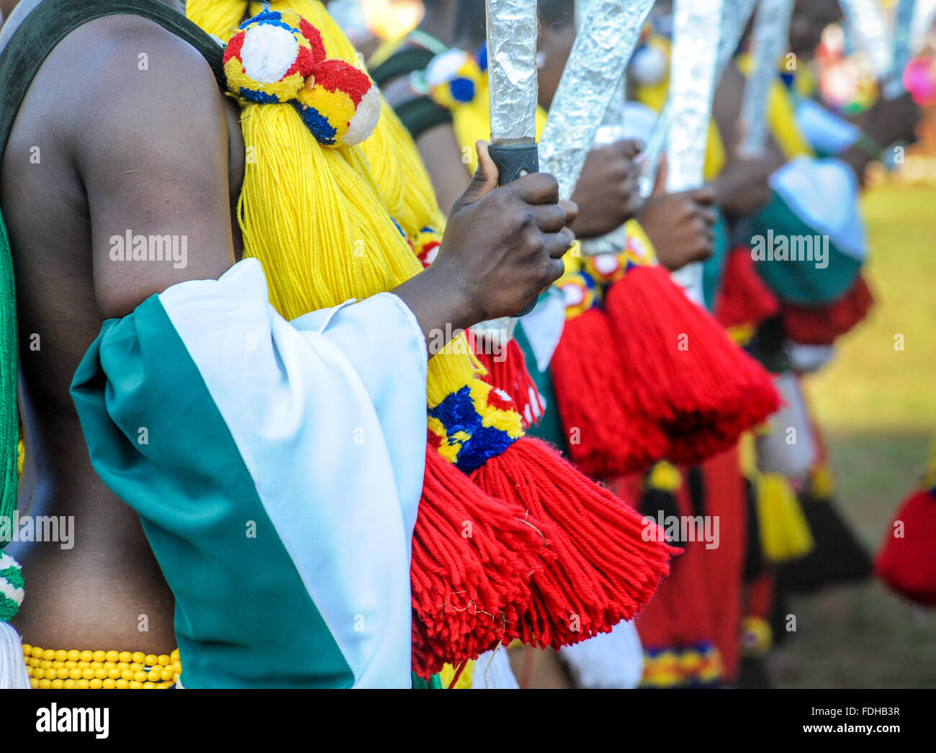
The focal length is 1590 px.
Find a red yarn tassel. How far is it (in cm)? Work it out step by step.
Location: (468, 569)
Edge pixels: (457, 664), (470, 479)
Apparent span = √((470 − 457)² + (664 − 479)²) = 185 px
Physical span ≈ 16.0 cm
Depth = focal length × physical span ÷ apparent span = 1590 × 16.0 ÷ 185 = 137.5 cm
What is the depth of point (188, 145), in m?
1.32
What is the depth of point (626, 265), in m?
1.94
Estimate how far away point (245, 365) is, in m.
1.29
